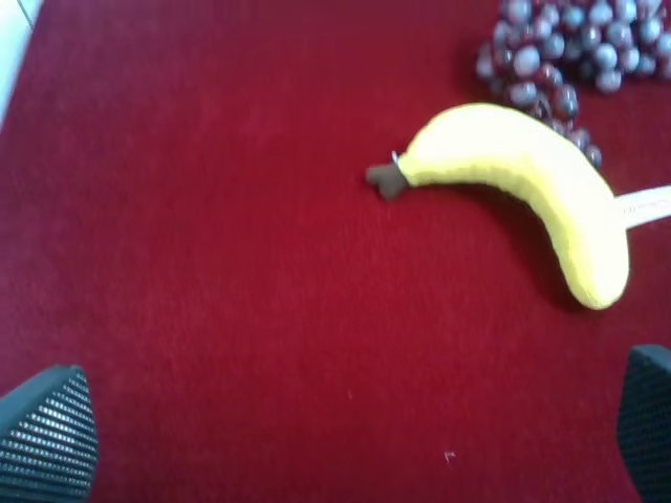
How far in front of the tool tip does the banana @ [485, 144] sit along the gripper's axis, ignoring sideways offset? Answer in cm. 31.8
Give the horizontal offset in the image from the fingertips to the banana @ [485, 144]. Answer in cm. right: 9.8
